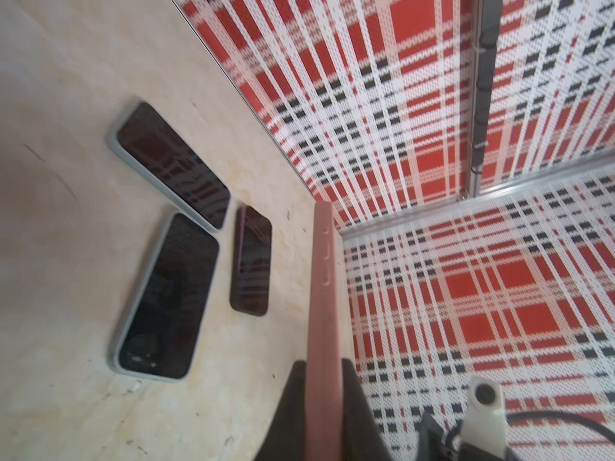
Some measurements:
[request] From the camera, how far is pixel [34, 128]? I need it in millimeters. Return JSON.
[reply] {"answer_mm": 205}
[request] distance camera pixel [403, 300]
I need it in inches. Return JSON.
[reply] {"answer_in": 31.2}
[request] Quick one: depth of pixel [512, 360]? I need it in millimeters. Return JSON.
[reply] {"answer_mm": 613}
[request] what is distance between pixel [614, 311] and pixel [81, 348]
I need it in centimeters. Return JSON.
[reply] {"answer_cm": 95.4}
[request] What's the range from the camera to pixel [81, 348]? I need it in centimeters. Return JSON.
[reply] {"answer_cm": 19.7}
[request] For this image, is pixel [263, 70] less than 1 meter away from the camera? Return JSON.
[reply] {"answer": true}
